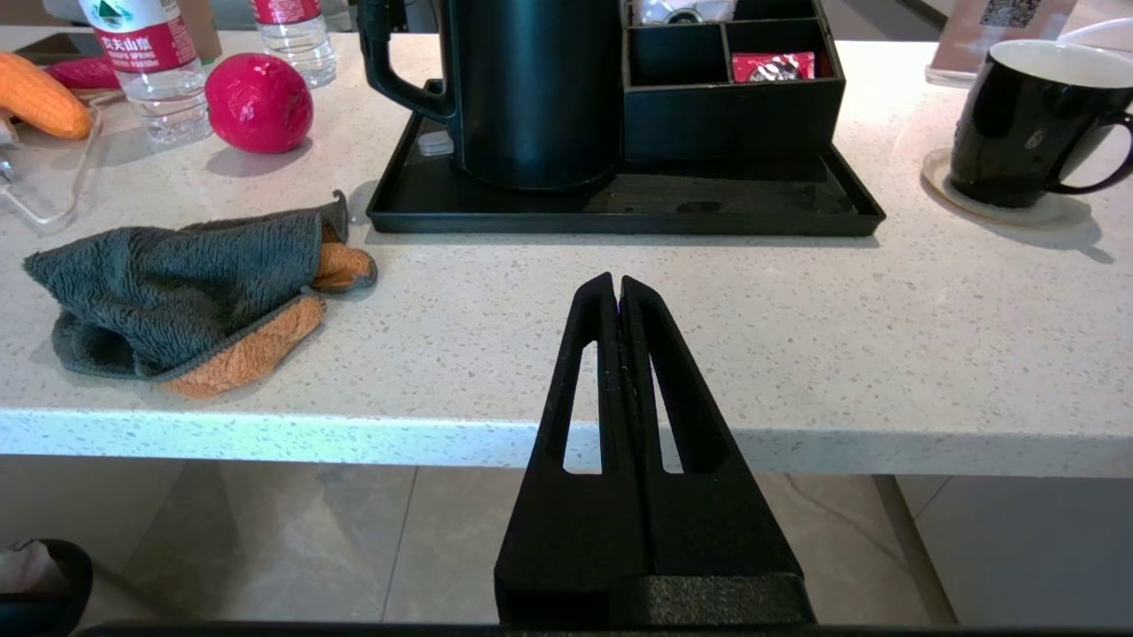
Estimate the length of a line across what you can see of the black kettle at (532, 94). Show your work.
Real size ~ 17.3 cm
Edge pixels: (383, 94), (620, 94)
Apparent size = 620 - 383 = 237 px
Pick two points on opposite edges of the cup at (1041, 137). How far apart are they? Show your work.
Real size ~ 11.6 cm
Edge pixels: (1041, 40), (1041, 195)
Apparent size = 195 - 40 = 155 px
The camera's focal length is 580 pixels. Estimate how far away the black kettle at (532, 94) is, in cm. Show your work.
Depth = focal length * real size / apparent size = 580 * 17.3 / 237 = 42.3 cm
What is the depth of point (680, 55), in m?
0.49
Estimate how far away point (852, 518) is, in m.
1.17
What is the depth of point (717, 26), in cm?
47.4
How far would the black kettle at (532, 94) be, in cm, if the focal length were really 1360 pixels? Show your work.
Depth = focal length * real size / apparent size = 1360 * 17.3 / 237 = 99.3 cm
